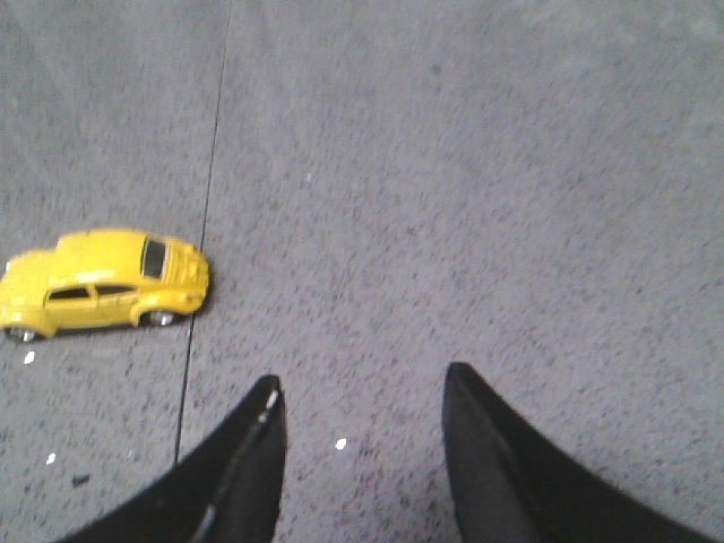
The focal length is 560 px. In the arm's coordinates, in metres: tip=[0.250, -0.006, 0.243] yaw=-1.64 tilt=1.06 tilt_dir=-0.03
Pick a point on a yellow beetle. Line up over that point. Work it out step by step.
Yellow beetle: pixel (104, 277)
Spot straight below the gripper: below the picture
Gap right in the picture: about -0.133 m
Gap up in the picture: about 0.115 m
Picture right, in the arm's axes = (cos(yaw), sin(yaw)) = (cos(-1.64), sin(-1.64)) = (-0.069, -0.998)
Picture up, in the arm's axes = (-sin(yaw), cos(yaw)) = (0.998, -0.069)
Move = gap right * picture right + gap up * picture up = -0.133 * (-0.069, -0.998) + 0.115 * (0.998, -0.069) = (0.124, 0.125) m
New position = tip + move = (0.250, -0.006) + (0.124, 0.125) = (0.374, 0.119) m
Distance to move = sqrt(0.124^2 + 0.125^2) = 0.176 m
Lined up already (within 0.02 m)? 0.176 >= 0.02, so no
